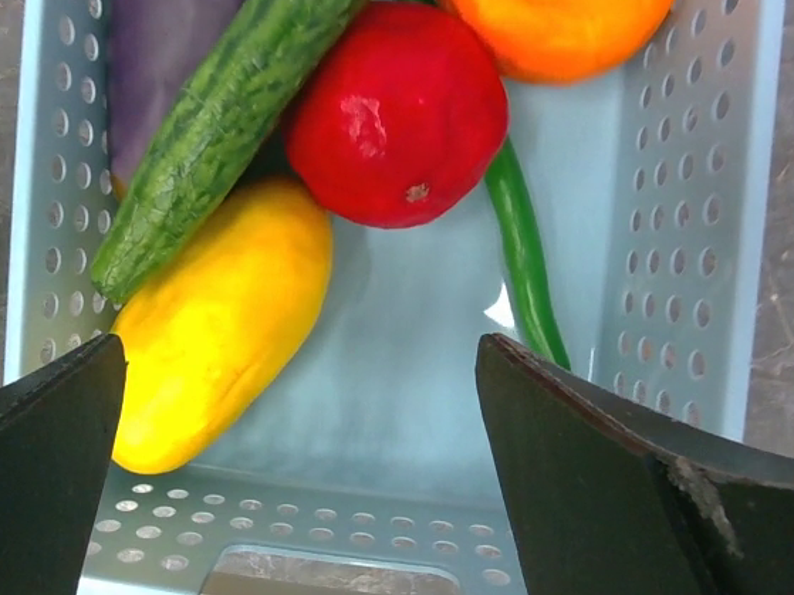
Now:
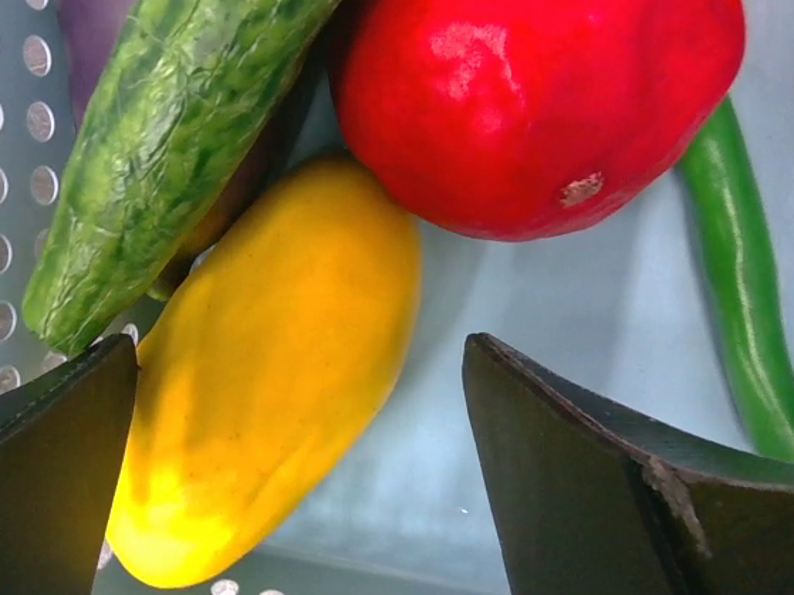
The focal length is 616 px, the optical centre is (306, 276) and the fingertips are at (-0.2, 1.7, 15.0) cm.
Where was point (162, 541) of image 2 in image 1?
[152, 428]
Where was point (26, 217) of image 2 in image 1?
[72, 193]
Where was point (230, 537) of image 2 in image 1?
[203, 426]
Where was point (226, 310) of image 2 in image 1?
[216, 269]
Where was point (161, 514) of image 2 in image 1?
[159, 403]
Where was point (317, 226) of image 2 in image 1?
[272, 216]
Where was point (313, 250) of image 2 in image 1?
[267, 230]
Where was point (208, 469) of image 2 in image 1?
[202, 367]
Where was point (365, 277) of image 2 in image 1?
[300, 248]
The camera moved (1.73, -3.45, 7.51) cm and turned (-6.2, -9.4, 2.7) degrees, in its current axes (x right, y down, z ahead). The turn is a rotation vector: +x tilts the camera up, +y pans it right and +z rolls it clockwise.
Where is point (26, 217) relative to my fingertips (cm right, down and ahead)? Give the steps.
Match in image 1: (72, 193)
Lens distortion: small
Without the rotation = (72, 193) rotated by (6.2, 9.4, -2.7) degrees = (174, 138)
Disparity in x = 174 - 26 = 148 px
Pixels from centre = 174 - 306 = -132 px
Depth = (focal length * move right - pixels from centre * move ahead) / disparity = (616 * 1.73 - (-132) * 7.51) / 148 = (1065.68 - (-991.32)) / 148 = 2057 / 148 = 13.9 cm
Right of the camera = (x - centre x) * depth / focal length = (26 - 306) * 13.9 / 616 = -6.3 cm
Down from the camera = (y - centre y) * depth / focal length = (217 - 276) * 13.9 / 616 = -1.3 cm
Offset = (right, down, depth) - fingertips = (-6.3, -1.3, 13.9) - (-0.2, 1.7, 15.0) = (-6.1, -3.0, -1.1) cm
Would the fingertips close on that exact spot? no
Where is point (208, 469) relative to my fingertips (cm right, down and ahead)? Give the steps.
Match in image 1: (202, 367)
Lens distortion: small
Without the rotation = (202, 367) rotated by (6.2, 9.4, -2.7) degrees = (307, 301)
Disparity in y = 301 - 469 = -168 px
Pixels from centre = 301 - 276 = 25 px
Depth = (focal length * move down - pixels from centre * move ahead) / disparity = (616 * (-3.45) - 25 * 7.51) / (-168) = (-2125.2 - 187.75) / (-168) = -2312.95 / (-168) = 13.8 cm
Right of the camera = (x - centre x) * depth / focal length = (208 - 306) * 13.8 / 616 = -2.2 cm
Down from the camera = (y - centre y) * depth / focal length = (469 - 276) * 13.8 / 616 = 4.3 cm
Offset = (right, down, depth) - fingertips = (-2.2, 4.3, 13.8) - (-0.2, 1.7, 15.0) = (-2.0, 2.6, -1.2) cm
Would the fingertips close on that exact spot? maybe
